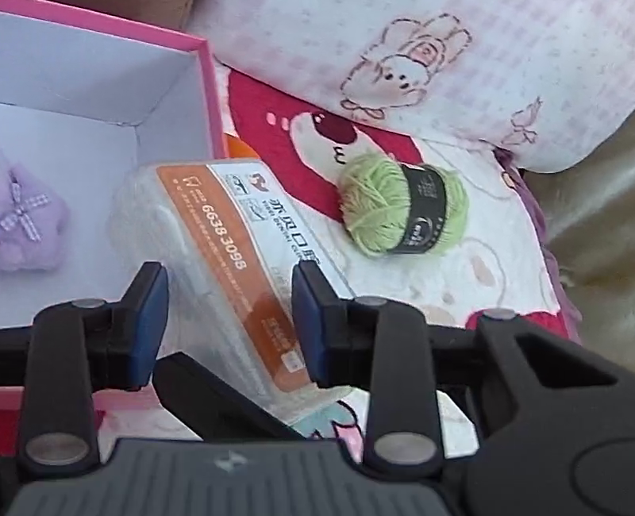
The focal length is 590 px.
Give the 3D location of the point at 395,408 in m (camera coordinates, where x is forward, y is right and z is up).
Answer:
(0.077, 0.011, -0.020)

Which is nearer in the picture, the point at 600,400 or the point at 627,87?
the point at 600,400

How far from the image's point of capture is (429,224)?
484 millimetres

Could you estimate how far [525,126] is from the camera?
657mm

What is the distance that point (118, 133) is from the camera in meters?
0.40

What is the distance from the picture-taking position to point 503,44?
532mm

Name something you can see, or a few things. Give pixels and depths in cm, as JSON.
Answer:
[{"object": "green yarn ball", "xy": [400, 204], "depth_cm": 46.5}]

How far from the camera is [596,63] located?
1.945 ft

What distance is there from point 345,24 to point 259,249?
1.123 ft

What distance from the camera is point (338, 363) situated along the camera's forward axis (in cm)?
11.4

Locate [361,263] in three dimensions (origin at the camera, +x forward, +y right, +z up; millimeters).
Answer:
(500, 37, -5)

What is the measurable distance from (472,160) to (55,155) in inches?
18.45

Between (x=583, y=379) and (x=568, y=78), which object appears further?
(x=568, y=78)

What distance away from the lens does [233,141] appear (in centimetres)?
43.0

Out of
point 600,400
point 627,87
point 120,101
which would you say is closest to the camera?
point 600,400

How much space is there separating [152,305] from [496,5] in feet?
1.56

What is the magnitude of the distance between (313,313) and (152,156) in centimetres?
28.8

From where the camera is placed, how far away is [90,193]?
0.37m
